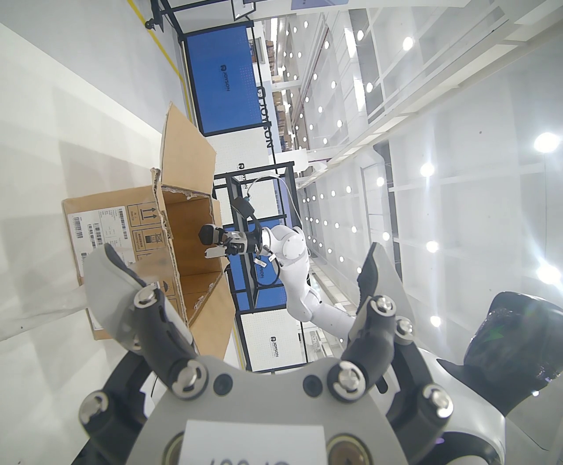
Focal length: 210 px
[INFO] est. distance the box at column 119, row 229 to point column 348, row 40: 19 ft
[INFO] point column 273, row 210 z distance from camera: 11 ft
[INFO] point column 344, row 73 depth from viewpoint: 15 ft
[INFO] the box at column 119, row 229 camera depth: 1 ft
[INFO] point column 333, row 124 or point column 117, row 108 in front: point column 117, row 108
[INFO] viewer distance to point column 256, row 352: 11 ft
